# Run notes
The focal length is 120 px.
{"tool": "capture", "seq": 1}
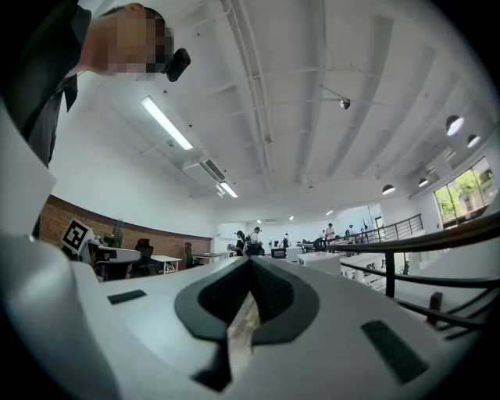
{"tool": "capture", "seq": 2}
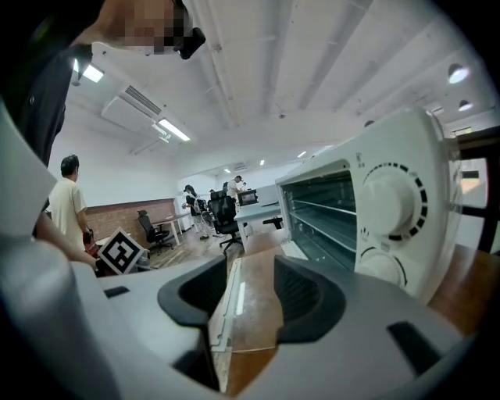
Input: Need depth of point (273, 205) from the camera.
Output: 4.7 feet
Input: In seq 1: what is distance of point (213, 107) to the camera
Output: 6.1 feet
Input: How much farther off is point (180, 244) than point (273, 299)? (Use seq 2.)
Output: 8.2 feet
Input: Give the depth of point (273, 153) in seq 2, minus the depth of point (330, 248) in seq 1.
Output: 8.8 feet
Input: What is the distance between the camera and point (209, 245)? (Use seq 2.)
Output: 7.9 feet
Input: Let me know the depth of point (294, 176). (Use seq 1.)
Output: 14.5 feet
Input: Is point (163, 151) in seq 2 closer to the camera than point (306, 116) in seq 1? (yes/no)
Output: No
